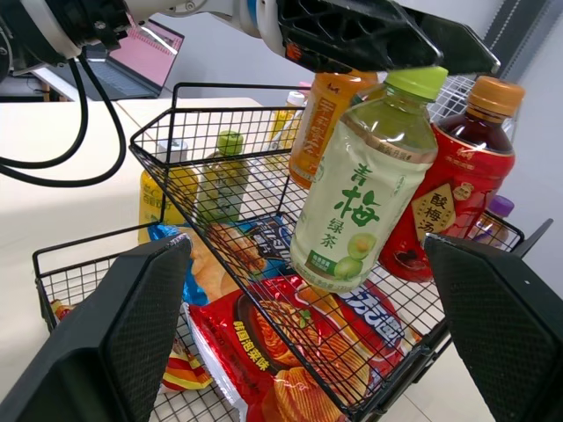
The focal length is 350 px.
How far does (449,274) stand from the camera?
9.0 cm

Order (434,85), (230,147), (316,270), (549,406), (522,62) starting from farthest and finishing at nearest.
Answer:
(522,62)
(230,147)
(316,270)
(434,85)
(549,406)

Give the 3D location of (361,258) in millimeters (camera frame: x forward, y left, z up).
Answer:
(240, -55, -31)

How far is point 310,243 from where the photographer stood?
257 mm

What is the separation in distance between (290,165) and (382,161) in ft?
0.678

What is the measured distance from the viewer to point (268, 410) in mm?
251

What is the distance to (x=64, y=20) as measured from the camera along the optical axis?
212 millimetres

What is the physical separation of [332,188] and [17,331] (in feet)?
1.107

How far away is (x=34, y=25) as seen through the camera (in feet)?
0.685

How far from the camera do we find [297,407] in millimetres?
251

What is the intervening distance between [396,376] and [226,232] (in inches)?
9.18

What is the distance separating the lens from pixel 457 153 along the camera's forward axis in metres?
0.222

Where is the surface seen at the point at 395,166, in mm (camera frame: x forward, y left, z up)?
(193, -64, 26)

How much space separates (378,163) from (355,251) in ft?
0.224

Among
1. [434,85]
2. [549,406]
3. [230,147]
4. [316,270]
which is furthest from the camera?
[230,147]

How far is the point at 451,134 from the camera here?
224 millimetres

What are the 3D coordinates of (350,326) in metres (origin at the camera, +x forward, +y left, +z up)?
(0.305, -0.061, -0.101)

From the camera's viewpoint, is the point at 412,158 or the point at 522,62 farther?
the point at 522,62

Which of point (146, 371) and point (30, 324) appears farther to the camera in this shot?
point (30, 324)

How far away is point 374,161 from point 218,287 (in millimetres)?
196

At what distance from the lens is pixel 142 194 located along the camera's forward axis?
381 millimetres

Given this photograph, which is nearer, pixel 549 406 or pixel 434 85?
pixel 549 406

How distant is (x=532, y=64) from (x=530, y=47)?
0.128 ft
